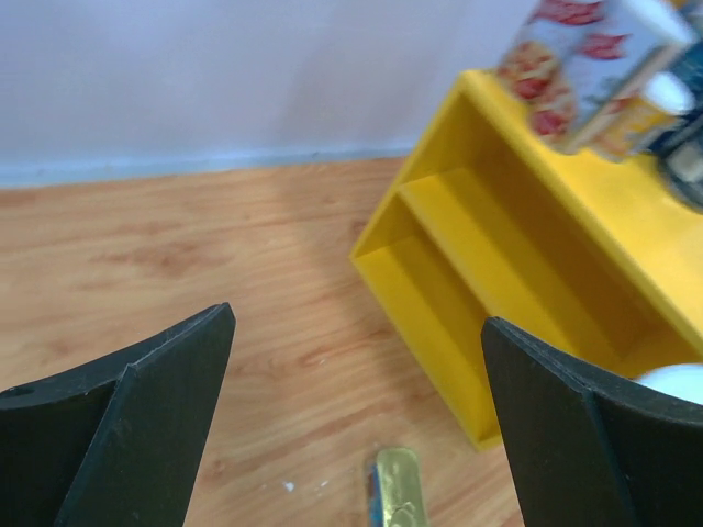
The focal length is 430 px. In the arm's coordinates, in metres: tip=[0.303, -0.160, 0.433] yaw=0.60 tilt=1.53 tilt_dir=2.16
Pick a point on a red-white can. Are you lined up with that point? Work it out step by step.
Red-white can: pixel (557, 26)
Going straight down, the gripper lands at: (231, 502)
Error right in the image ~ 0.173 m
Error up in the image ~ 0.326 m
Image right, in the arm's axes = (cos(yaw), sin(yaw)) = (cos(0.60), sin(0.60)) = (0.825, 0.565)
Image up, in the arm's axes = (-sin(yaw), cos(yaw)) = (-0.565, 0.825)
Move = error right * image right + error up * image up = 0.173 * (0.825, 0.565) + 0.326 * (-0.565, 0.825) = (-0.041, 0.367) m
New position = tip + move = (0.303, -0.160) + (-0.041, 0.367) = (0.262, 0.207) m
Distance to move = sqrt((-0.041)**2 + 0.367**2) = 0.369 m
Lined up (within 0.02 m)? 0.369 >= 0.02, so no
